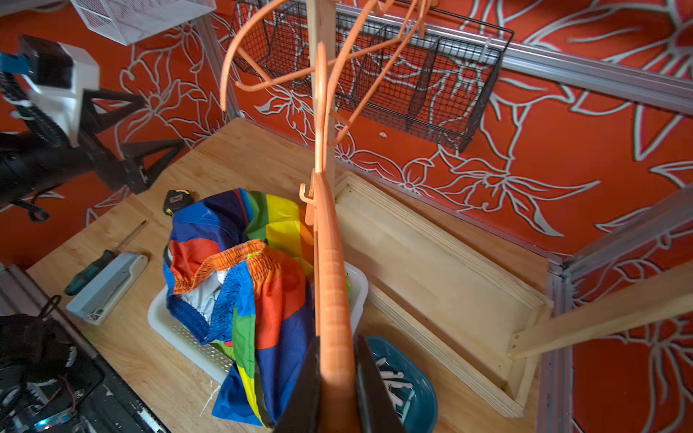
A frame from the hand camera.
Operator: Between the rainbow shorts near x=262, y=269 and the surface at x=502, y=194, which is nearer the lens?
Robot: the rainbow shorts near x=262, y=269
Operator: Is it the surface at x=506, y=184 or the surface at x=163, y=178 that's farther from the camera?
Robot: the surface at x=163, y=178
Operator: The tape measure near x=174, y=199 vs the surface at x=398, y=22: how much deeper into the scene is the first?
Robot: 8.5 in
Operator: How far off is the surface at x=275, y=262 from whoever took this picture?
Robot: 13.0 in
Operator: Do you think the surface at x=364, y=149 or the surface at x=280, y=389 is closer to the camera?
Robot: the surface at x=280, y=389
